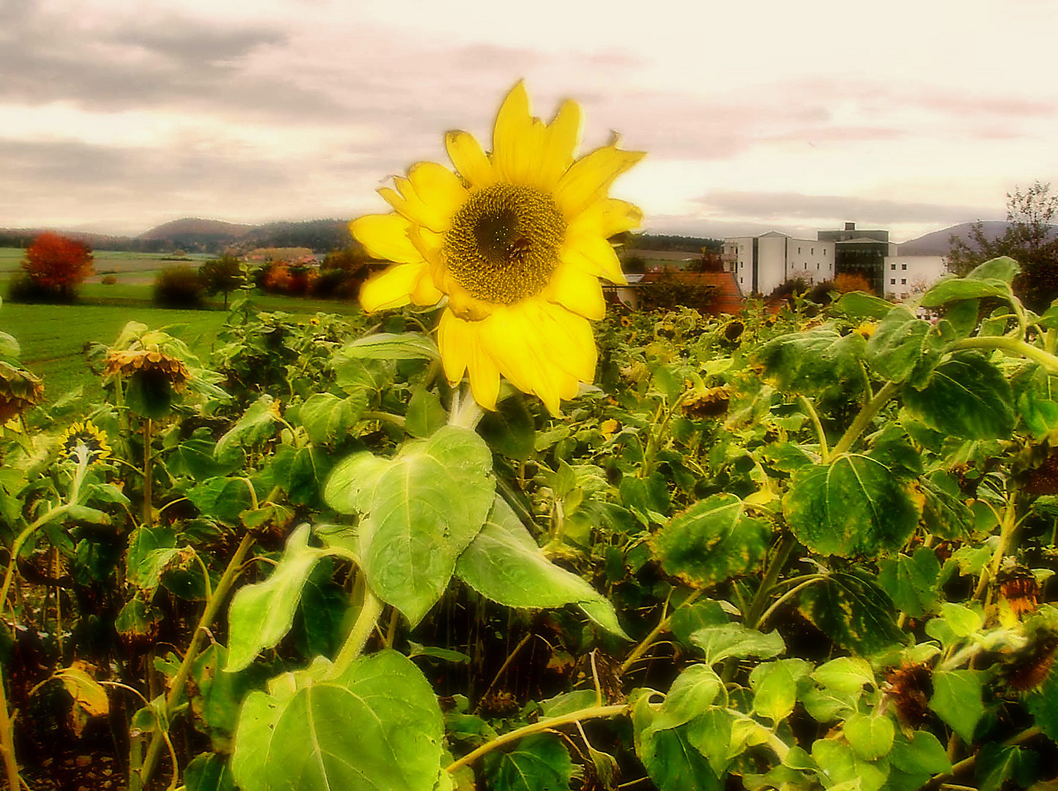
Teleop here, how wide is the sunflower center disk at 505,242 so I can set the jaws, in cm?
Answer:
~7.9 centimeters
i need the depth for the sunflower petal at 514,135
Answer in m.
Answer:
~0.744 meters
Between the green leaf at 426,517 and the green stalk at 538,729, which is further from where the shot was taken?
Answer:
the green stalk
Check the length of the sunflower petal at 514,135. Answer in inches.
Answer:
~2.7 inches
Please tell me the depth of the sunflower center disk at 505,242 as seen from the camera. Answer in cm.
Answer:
~78.2 centimeters
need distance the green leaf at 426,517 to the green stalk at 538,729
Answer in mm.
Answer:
~293 millimeters
